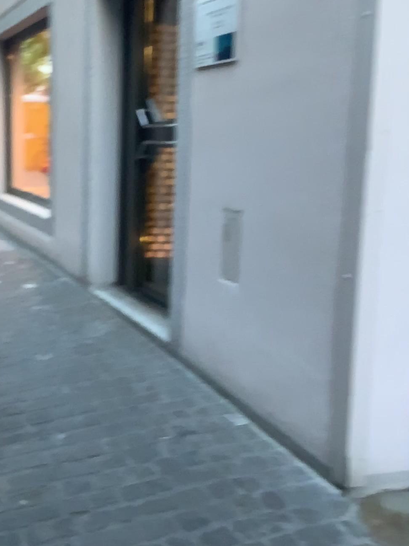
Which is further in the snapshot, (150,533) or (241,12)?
(241,12)

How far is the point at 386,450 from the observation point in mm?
2340

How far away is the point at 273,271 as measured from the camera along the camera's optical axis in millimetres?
2650

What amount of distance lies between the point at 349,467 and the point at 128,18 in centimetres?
312

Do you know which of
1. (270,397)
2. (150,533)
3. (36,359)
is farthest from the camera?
(36,359)

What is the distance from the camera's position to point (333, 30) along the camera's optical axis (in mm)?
2232

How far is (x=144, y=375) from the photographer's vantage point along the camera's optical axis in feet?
10.6

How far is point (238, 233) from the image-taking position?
2.86 meters

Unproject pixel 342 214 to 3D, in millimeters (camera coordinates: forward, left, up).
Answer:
(2270, -460, 196)

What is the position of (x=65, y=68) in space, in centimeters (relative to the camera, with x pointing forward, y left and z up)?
(476, 101, 147)

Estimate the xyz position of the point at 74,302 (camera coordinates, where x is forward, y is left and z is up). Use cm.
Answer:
(436, 84, -19)

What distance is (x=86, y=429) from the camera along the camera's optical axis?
105 inches

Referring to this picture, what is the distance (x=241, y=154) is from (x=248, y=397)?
1001mm

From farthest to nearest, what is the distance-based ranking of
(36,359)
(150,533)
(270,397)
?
(36,359) → (270,397) → (150,533)

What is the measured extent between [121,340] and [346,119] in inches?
76.3

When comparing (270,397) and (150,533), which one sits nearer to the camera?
(150,533)

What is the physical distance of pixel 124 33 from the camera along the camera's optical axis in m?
4.26

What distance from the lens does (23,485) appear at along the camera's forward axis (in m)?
2.28

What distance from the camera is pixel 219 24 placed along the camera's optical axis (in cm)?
285

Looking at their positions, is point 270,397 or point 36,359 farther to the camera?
point 36,359

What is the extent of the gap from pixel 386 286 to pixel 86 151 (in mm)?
2857

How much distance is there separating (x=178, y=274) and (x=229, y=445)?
105cm

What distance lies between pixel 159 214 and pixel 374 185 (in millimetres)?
2355
